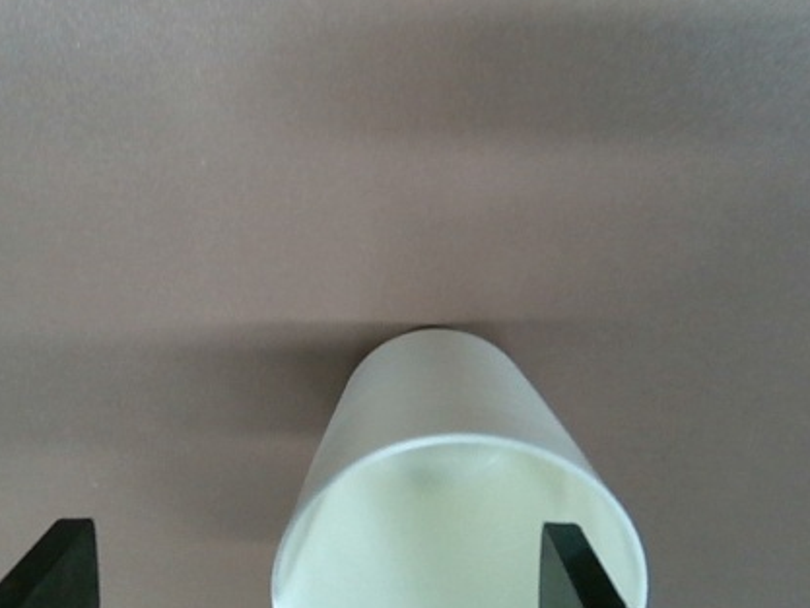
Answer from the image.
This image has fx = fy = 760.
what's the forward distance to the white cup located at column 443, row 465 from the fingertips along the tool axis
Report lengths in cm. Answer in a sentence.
The white cup located at column 443, row 465 lies ahead of the gripper tips, along the gripper axis, by 7.0 cm.
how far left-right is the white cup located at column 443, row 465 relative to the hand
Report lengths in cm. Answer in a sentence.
Measured sideways from the fingers, the position of the white cup located at column 443, row 465 is 3.5 cm right.
